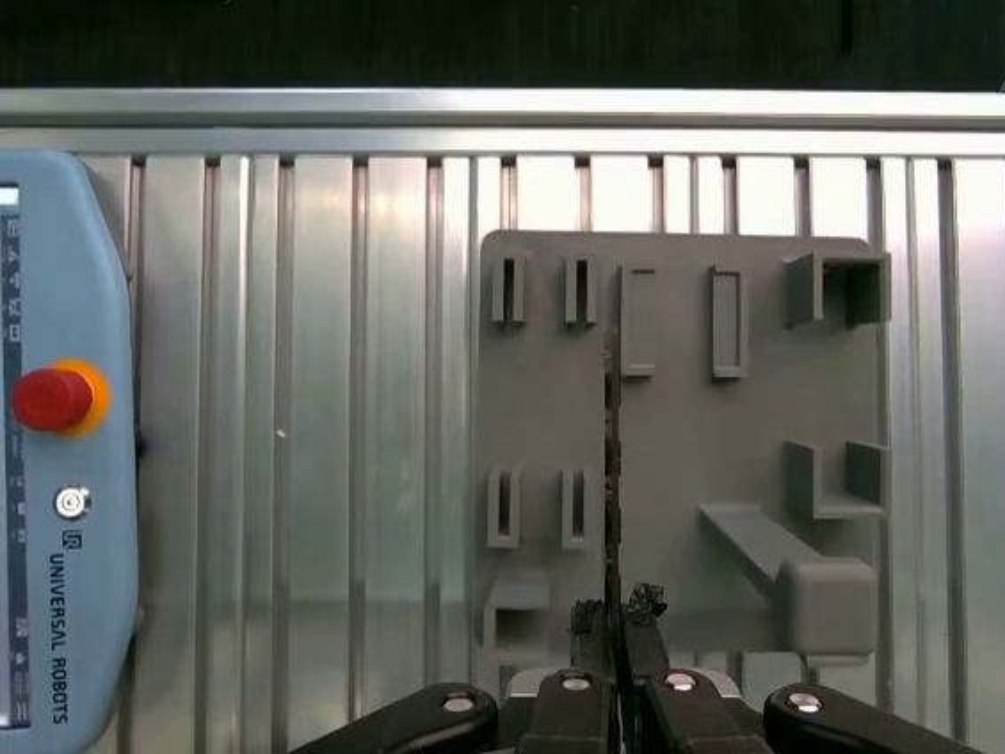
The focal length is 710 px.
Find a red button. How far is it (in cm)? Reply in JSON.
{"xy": [54, 399], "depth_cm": 31.5}
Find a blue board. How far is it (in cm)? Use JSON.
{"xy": [68, 562], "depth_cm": 33.0}
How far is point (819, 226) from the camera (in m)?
0.378
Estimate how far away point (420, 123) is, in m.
0.384
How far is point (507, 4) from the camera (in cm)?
117.8
